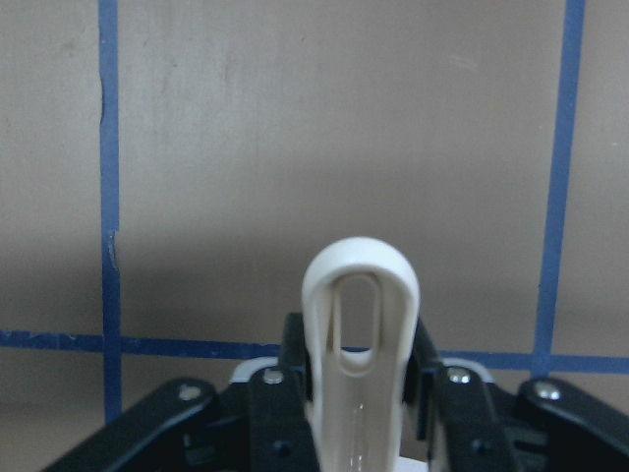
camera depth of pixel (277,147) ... 9.8 in
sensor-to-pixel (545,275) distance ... 9.9 in
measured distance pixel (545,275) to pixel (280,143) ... 6.4 in
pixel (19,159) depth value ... 10.0 in
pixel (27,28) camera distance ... 9.7 in
